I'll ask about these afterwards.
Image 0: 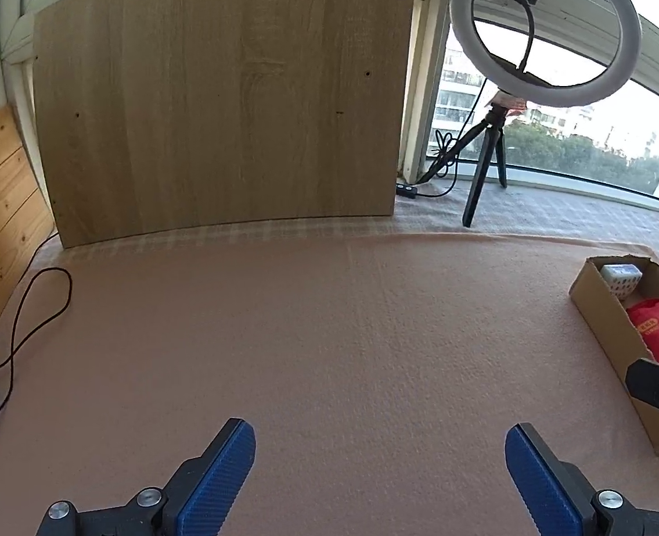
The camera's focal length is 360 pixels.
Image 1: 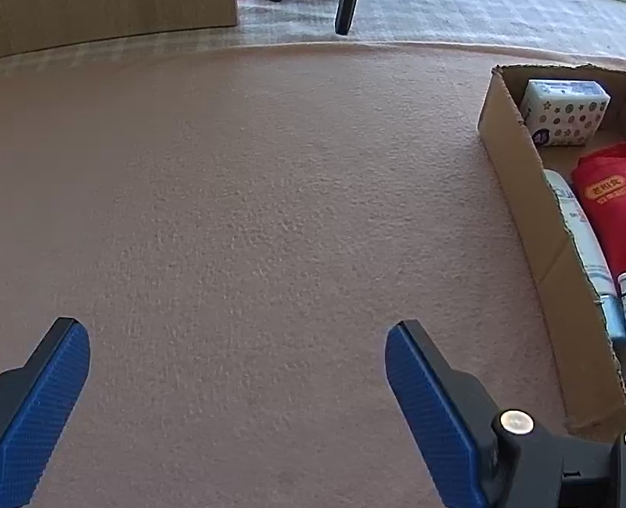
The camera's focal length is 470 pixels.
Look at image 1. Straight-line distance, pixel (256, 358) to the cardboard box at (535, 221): 7.7 in.
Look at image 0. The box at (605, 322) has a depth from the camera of 12.8 in.
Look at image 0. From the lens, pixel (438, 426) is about 10.9 in away.
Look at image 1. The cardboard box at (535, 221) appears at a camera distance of 11.1 in.
